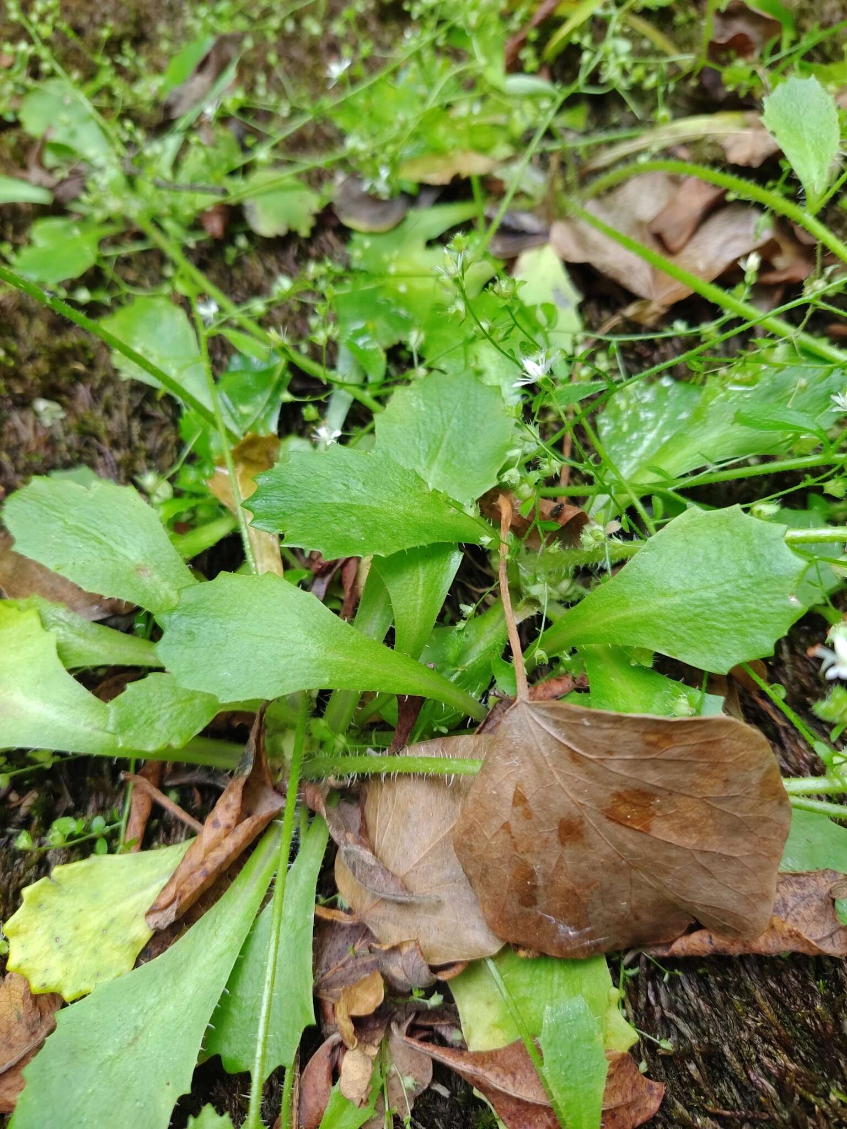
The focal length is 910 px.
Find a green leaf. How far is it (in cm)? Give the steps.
Position in the image: (273, 667)
Endpoints: (162, 620), (483, 710)
Size in the image = sqrt((483 - 162)^2 + (710 - 620)^2) = 333 px
Real size ≈ 6.1 cm
Depth = focal length * real size / size in the image = 910 * 6.1 / 333 = 16.7 cm
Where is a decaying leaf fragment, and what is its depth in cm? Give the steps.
Position in the image: (622, 828)
Endpoints: (453, 832), (787, 826)
Size in the image = sqrt((787 - 453)^2 + (832 - 826)^2) = 334 px
Real size ≈ 5.5 cm
Depth = focal length * real size / size in the image = 910 * 5.5 / 334 = 15.0 cm
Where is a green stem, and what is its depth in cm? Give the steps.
Position in the image: (225, 442)
Endpoints: (193, 296), (254, 574)
Size in the image = sqrt((254 - 193)^2 + (574 - 296)^2) = 285 px
Real size ≈ 5.9 cm
Depth = focal length * real size / size in the image = 910 * 5.9 / 285 = 18.8 cm
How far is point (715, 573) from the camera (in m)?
0.155
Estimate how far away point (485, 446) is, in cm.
17.6
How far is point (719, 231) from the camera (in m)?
0.218
